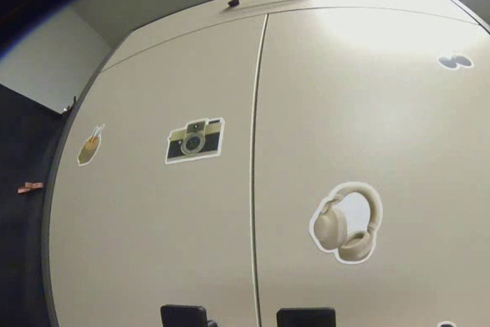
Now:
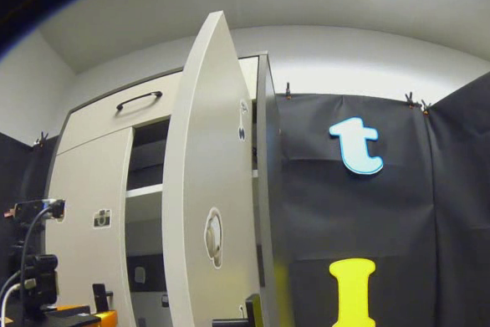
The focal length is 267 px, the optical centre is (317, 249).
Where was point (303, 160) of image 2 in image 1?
hidden
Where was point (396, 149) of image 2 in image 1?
out of view
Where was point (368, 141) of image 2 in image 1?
hidden
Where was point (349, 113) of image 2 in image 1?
hidden
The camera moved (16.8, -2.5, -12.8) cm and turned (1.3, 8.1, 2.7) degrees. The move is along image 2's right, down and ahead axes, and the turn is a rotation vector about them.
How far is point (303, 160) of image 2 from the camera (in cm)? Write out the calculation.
Same point in image 1: hidden, so can't triangulate
Estimated depth ≈ 98.1 cm
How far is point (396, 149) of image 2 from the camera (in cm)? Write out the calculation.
Same point in image 1: out of view, so can't triangulate
Estimated depth ≈ 106.0 cm
